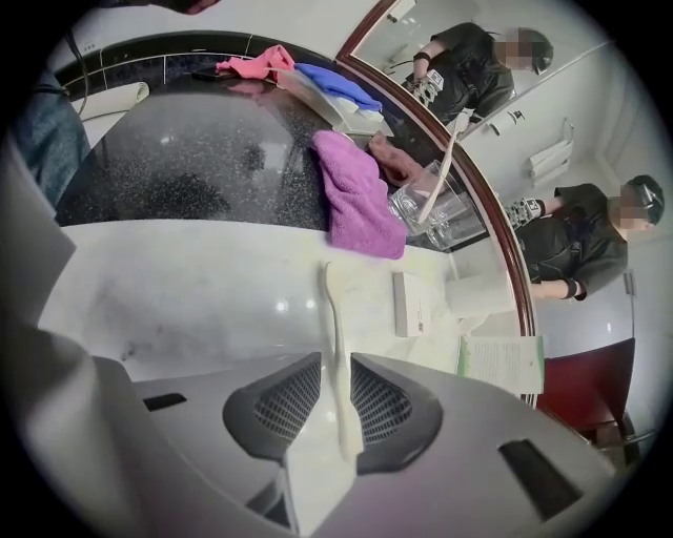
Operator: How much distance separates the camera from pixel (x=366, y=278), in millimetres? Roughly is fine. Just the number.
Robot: 163
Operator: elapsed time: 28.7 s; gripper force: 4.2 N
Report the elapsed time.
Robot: 28.7 s
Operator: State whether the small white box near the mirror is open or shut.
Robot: The small white box appears to be shut.
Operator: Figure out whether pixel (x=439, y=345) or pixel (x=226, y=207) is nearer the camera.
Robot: pixel (x=226, y=207)
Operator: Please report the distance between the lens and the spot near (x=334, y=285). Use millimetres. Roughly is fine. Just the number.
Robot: 132
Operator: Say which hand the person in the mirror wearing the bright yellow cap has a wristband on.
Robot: The cap is dark, not yellow.
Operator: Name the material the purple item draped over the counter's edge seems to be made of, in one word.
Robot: Fabric
